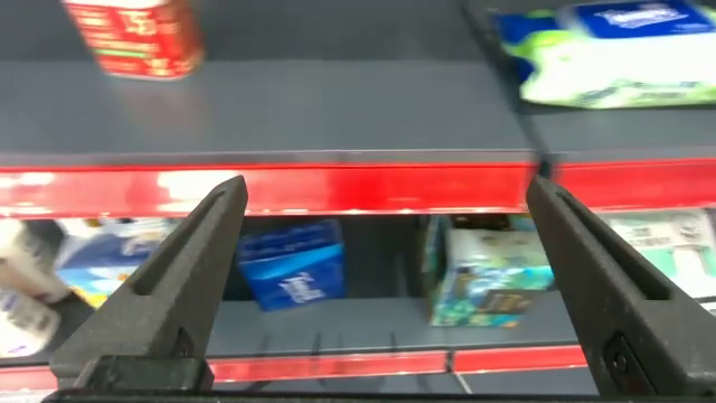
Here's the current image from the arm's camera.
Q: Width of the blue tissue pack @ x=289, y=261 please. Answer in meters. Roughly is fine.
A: around 0.13 m
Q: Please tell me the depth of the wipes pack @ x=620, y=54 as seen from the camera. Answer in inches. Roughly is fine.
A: around 11 in
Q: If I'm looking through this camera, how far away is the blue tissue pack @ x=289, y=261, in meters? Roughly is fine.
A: around 0.49 m
